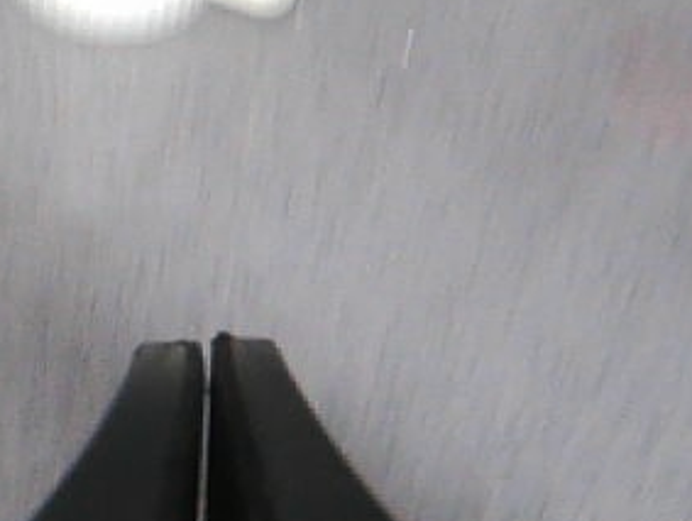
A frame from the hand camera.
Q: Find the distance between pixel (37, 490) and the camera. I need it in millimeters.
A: Roughly 288mm from the viewpoint.
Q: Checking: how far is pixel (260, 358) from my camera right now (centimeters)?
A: 11.1cm, roughly.
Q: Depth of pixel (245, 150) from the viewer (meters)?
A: It's 0.363m away.
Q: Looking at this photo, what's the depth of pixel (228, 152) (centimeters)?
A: Its depth is about 36.1cm.
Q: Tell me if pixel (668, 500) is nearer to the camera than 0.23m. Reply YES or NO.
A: NO
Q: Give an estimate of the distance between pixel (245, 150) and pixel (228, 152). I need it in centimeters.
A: Roughly 0.6cm.
